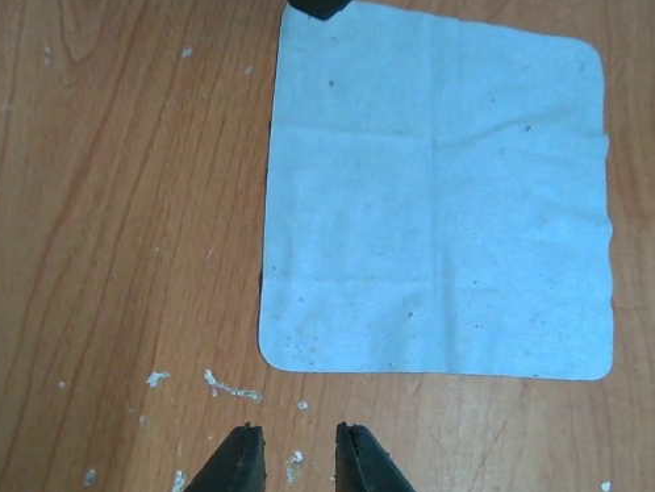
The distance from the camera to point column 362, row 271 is 183 mm.
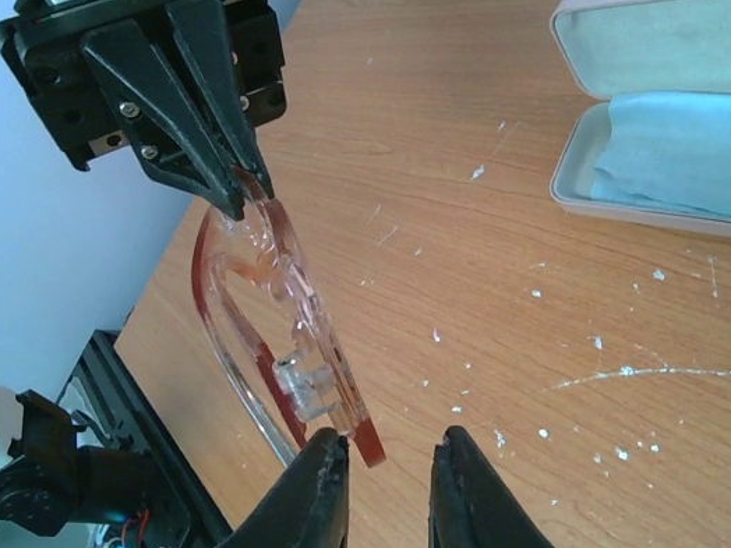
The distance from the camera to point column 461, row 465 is 75 mm.
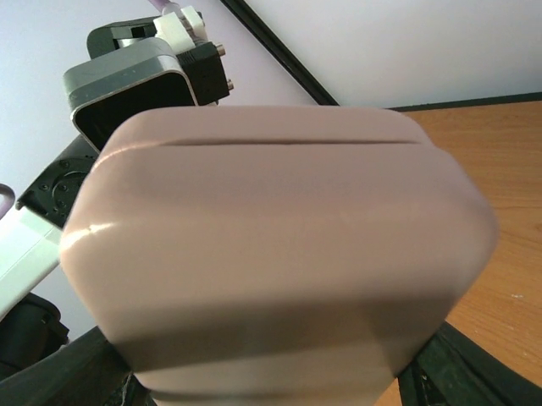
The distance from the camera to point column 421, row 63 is 594 mm.
